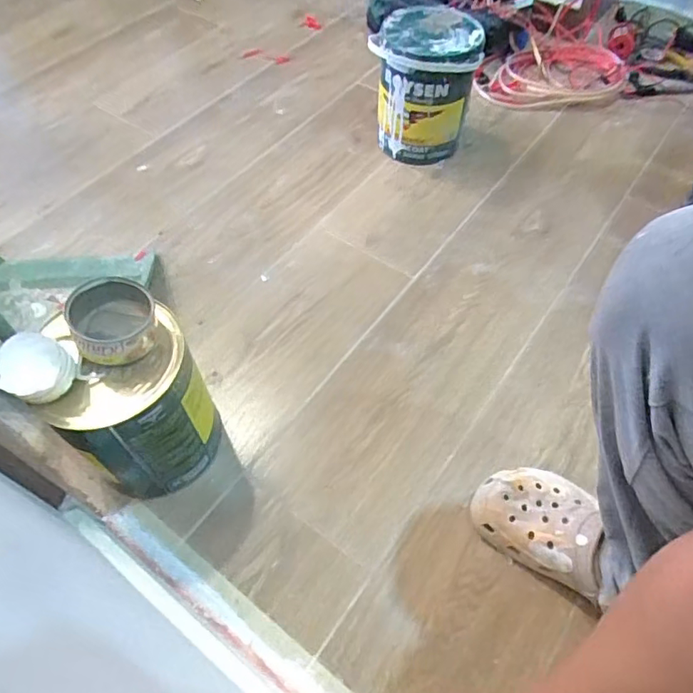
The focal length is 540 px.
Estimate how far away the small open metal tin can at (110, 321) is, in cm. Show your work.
Opposite edges: (65, 320), (156, 320)
Real span: about 9.3 cm
Span in the image = 156 - 65 = 91 px
Distance = focal length * real span / span in the image = 540 * 9.3 / 91 = 55.2 cm
